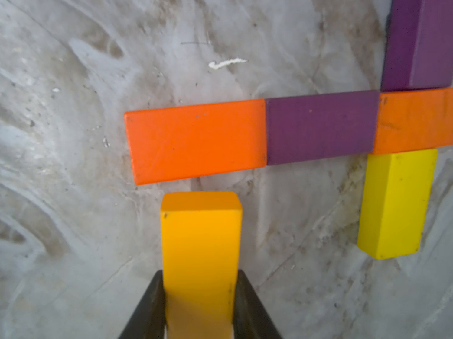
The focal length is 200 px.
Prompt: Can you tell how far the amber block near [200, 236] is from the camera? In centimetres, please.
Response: I'd say 7.4 centimetres.

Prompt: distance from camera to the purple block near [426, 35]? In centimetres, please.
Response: Depth: 9.4 centimetres.

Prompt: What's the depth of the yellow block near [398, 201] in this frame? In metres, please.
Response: About 0.113 metres.

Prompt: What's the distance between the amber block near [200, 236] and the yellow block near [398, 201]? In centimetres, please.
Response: It comes to 11.7 centimetres.

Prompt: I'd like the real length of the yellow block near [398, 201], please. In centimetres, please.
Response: It's 5.9 centimetres long.

